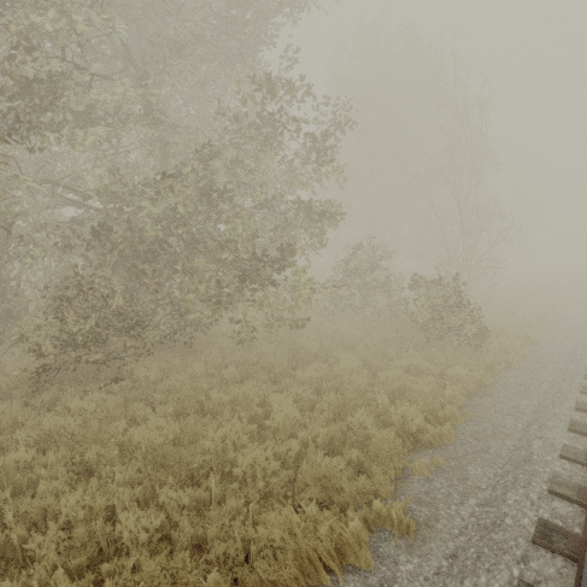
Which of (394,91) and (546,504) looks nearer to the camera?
(546,504)

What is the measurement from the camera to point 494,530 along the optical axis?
3.96 metres

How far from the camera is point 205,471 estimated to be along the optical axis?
17.7ft

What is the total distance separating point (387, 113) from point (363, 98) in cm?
199

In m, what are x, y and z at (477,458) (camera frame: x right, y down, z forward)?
(2.68, 2.40, 5.43)

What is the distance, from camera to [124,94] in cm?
748

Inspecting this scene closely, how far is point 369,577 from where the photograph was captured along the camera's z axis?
3.55 m

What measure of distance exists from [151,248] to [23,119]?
11.3 feet

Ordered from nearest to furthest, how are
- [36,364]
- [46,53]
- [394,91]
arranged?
1. [46,53]
2. [36,364]
3. [394,91]

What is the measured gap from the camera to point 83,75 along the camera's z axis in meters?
7.18

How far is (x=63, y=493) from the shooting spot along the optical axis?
517 cm

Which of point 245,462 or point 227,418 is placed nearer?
point 245,462

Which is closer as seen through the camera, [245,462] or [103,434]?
[245,462]

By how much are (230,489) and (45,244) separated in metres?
7.13

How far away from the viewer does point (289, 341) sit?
1148cm

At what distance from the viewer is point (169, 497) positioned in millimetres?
5299

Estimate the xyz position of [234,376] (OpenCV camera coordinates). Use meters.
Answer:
(-1.33, 1.91, 8.90)

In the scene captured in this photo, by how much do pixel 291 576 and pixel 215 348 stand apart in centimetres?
730

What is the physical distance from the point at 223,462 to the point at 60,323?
466 centimetres

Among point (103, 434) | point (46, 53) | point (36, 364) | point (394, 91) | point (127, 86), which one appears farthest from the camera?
point (394, 91)

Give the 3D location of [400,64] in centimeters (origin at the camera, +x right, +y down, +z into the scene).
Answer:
(727, -1540, 2568)

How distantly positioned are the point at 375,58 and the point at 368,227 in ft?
37.3
